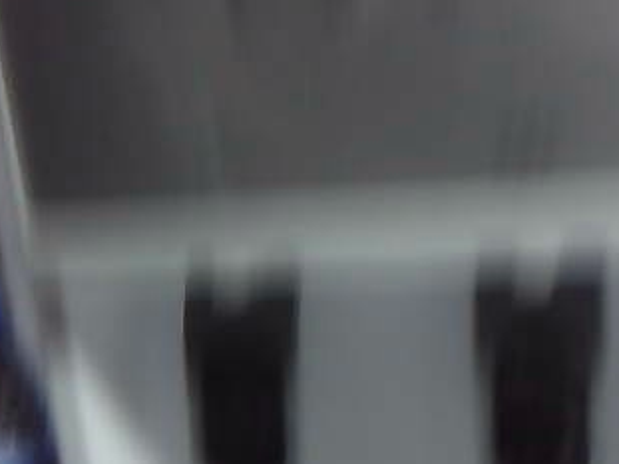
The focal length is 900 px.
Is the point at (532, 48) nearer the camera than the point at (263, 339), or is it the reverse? the point at (532, 48)
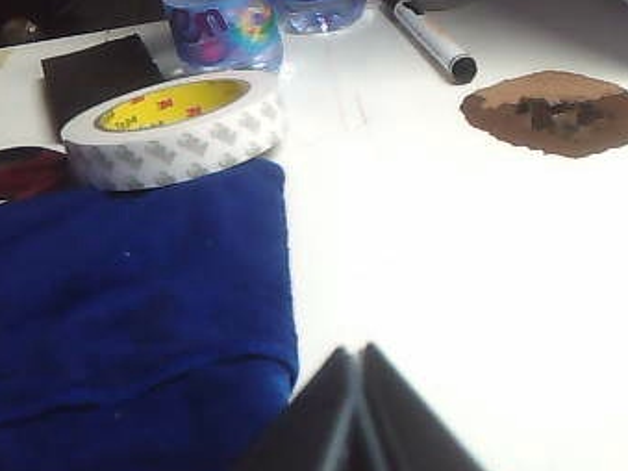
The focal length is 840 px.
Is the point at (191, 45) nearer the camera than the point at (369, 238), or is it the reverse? the point at (369, 238)
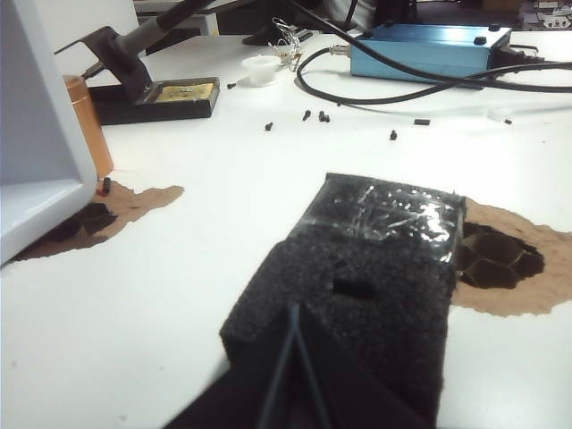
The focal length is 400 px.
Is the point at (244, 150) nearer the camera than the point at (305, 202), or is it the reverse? the point at (305, 202)
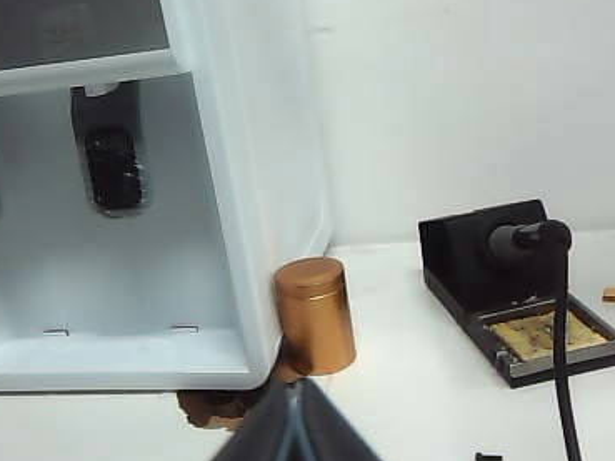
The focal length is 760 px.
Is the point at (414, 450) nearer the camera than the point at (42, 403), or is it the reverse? the point at (414, 450)
